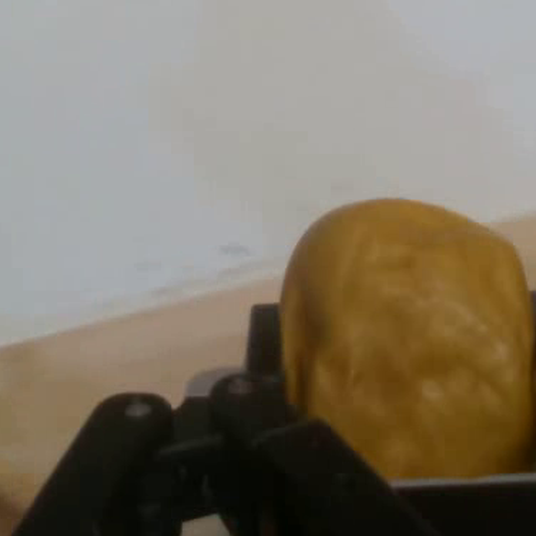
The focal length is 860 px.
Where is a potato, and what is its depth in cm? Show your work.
Location: (408, 320)
Edge pixels: (283, 342), (534, 335)
Size in pixels = sqrt((534 - 283)^2 + (342 - 335)^2) = 251 px
Physical size: about 4.4 cm
Distance from the camera = focal length * physical size / size in pixels = 860 * 4.4 / 251 = 15.1 cm
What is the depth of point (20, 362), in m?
0.40
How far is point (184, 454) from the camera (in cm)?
12.8
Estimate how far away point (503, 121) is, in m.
0.38
